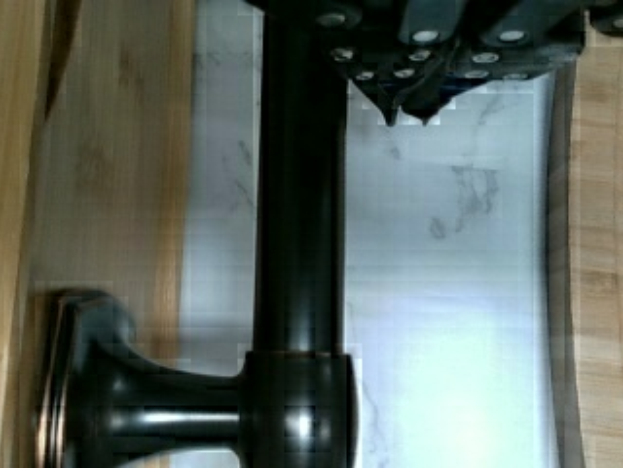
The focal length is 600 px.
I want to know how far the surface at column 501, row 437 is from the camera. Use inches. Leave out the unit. 8.2
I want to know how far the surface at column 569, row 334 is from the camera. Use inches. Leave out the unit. 7.9
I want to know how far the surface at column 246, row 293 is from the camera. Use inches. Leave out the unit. 8.5
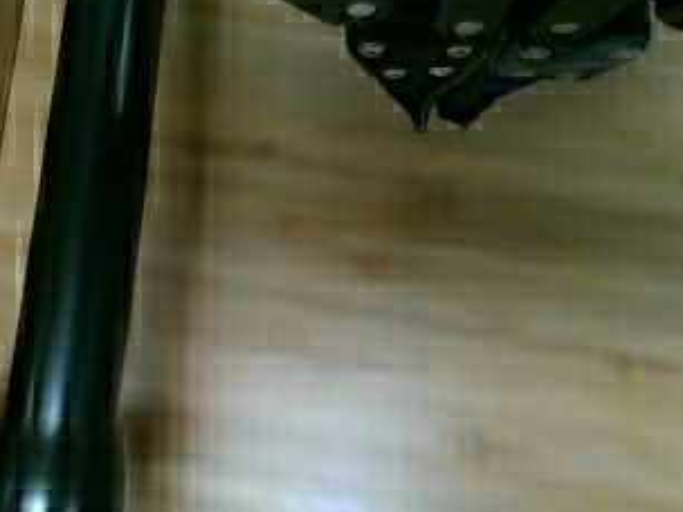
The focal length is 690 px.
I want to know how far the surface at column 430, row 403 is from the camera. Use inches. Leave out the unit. 7.8
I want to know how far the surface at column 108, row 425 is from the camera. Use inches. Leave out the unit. 5.4
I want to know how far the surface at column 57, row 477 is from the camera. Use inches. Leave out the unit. 5.1
